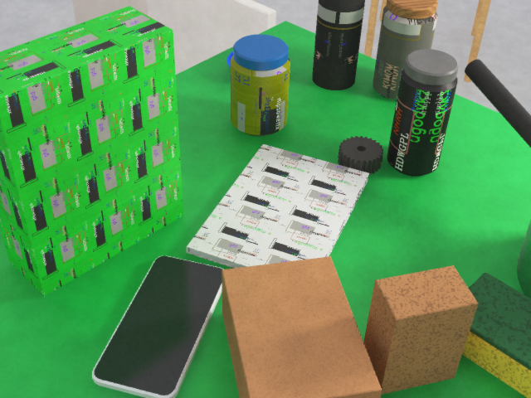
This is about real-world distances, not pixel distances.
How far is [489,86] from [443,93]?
5.9 centimetres

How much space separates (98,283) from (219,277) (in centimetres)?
11.8

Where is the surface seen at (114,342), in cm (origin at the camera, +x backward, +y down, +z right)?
(-64.4, 12.8, -13.3)

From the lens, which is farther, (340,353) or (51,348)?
(51,348)

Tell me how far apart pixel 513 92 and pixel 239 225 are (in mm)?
2135

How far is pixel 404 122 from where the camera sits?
0.810m

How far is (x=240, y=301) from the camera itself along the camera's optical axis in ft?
2.021

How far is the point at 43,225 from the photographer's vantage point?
0.648 meters

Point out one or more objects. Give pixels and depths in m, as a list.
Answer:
- box [87, 144]: 0.639 m
- phone [160, 329]: 0.657 m

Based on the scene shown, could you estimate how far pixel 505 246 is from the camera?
76.6cm

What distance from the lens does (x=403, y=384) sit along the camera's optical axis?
0.619 meters

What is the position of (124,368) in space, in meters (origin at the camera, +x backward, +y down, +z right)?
(-0.623, 0.145, -0.121)

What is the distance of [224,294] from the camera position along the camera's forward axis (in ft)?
2.119

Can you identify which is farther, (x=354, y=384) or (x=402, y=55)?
(x=402, y=55)

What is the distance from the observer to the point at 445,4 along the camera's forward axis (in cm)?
319.2

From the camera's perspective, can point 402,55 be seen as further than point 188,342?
Yes

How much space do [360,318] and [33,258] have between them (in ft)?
1.008

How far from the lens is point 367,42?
270.5 centimetres
